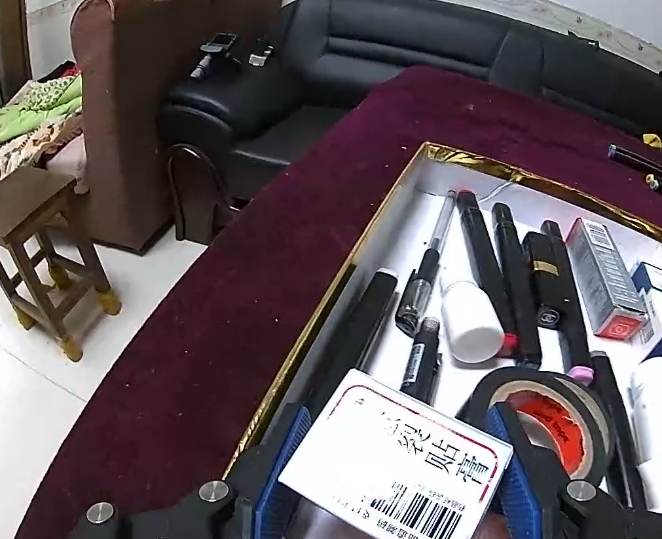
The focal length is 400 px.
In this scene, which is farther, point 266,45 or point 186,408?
point 266,45

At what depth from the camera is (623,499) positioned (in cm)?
11.4

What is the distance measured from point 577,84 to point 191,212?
56.46 inches

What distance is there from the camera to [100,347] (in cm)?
104.1

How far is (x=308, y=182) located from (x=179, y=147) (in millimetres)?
1044

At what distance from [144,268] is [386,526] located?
1.38 meters

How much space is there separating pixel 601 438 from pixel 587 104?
1.49m

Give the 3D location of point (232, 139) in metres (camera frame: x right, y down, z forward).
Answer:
(-0.294, -0.379, 1.113)

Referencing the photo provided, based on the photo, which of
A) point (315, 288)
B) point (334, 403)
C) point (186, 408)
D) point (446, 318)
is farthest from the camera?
point (315, 288)

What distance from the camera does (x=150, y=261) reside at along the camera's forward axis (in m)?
1.31

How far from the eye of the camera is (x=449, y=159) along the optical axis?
0.921 feet

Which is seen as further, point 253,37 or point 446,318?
point 253,37

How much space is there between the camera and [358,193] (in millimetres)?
285

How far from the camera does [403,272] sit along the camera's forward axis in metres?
0.23

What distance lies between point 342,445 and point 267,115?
4.041 feet

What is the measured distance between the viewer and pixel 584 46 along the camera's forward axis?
1.12 metres

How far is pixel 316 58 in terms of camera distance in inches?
52.78

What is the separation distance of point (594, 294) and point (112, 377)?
26.7cm

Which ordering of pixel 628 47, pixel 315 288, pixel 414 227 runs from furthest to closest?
pixel 628 47
pixel 414 227
pixel 315 288

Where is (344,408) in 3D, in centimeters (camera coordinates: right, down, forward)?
(0.3, 3.2, 9.0)

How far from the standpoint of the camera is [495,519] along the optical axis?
0.10 meters

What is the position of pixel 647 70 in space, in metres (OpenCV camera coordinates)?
(1.195, -0.852, 1.081)
